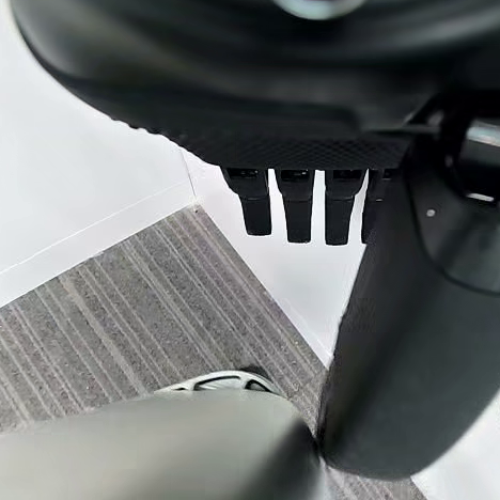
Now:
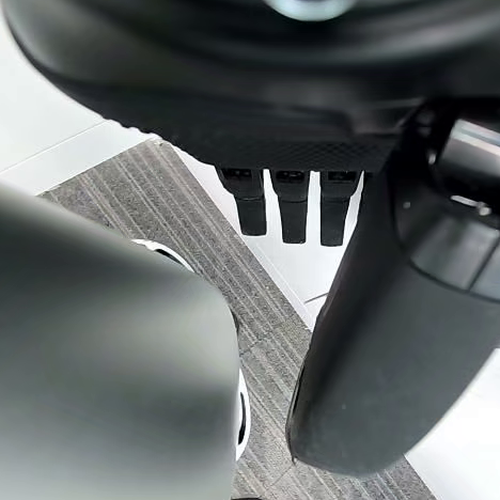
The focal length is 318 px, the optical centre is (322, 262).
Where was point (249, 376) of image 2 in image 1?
hidden
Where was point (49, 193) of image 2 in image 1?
[93, 260]
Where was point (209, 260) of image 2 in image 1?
[241, 317]
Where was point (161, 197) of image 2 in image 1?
[196, 259]
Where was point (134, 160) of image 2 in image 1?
[171, 227]
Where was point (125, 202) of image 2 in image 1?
[163, 265]
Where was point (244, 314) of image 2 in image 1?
[274, 371]
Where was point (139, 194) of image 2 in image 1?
[176, 258]
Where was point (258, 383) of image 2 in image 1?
hidden
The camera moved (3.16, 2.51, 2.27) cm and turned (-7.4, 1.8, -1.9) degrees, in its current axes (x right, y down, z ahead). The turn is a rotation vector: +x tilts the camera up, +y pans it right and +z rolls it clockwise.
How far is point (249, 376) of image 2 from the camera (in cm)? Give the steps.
Match in image 1: hidden, so can't triangulate
Depth by eye ≈ 58.4 cm
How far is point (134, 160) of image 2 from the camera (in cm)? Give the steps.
Match in image 1: (171, 227)
Lens distortion: small
Corrected for the turn = (171, 227) rotated by (7.4, -1.8, 1.9) degrees = (157, 178)
Shift in x = 157 − 134 = 23 px
Pixels from centre = 157 − 322 = -165 px
Depth = (focal length × move right − pixels from centre × move ahead) / shift = (318 × 3.16 − (-165) × 2.27) / 23 = (1004.88 − (-374.55)) / 23 = 1379.43 / 23 = 60.0 cm
